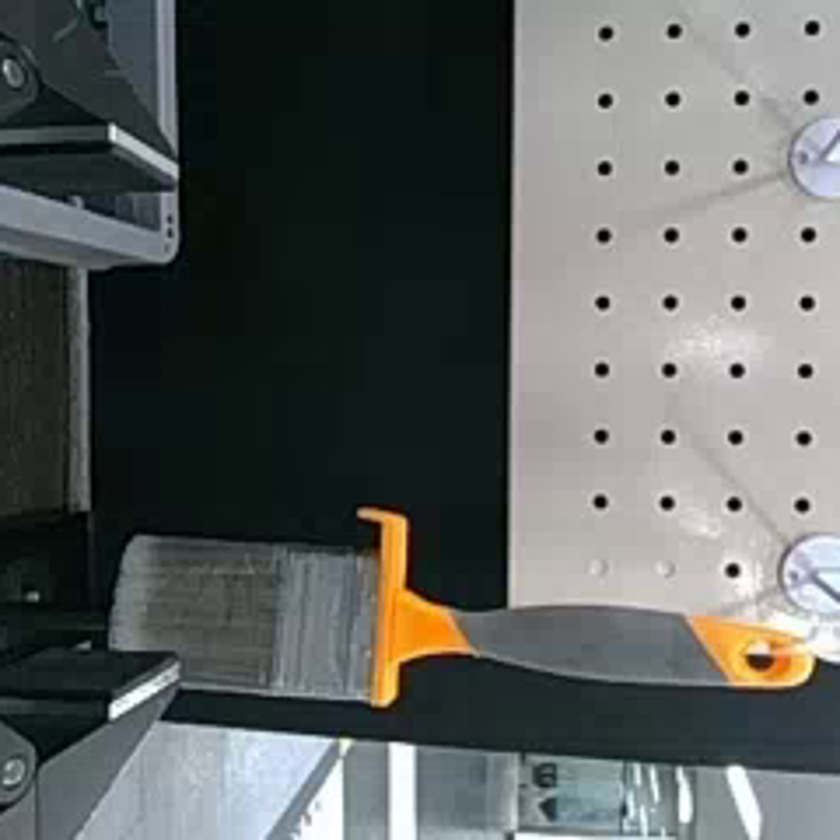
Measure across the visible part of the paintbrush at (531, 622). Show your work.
Actual size ~ 23.1 cm
Endpoints: (121, 584), (804, 648)
Size in the image = sqrt((804 - 121)**2 + (648 - 584)**2) = 686 px
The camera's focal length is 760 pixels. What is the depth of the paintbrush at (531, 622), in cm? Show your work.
Distance from the camera = focal length * actual size / size in the image = 760 * 23.1 / 686 = 25.6 cm
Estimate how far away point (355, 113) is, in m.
0.402
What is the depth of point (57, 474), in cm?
44.6
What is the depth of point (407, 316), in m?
0.405
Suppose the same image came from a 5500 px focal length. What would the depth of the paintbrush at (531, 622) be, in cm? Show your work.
Distance from the camera = focal length * actual size / size in the image = 5500 * 23.1 / 686 = 185.2 cm
